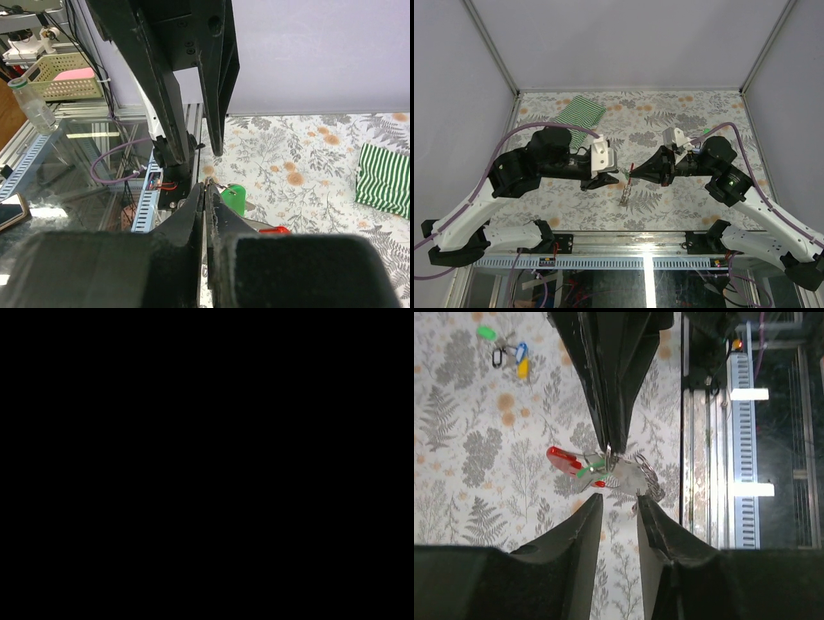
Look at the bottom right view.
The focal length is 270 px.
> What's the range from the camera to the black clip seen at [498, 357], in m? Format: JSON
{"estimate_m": 0.602}
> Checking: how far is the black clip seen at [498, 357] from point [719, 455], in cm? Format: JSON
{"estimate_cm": 51.5}
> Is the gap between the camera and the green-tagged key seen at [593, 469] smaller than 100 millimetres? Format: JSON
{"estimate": false}
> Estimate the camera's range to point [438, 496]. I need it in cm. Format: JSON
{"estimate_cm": 56.2}
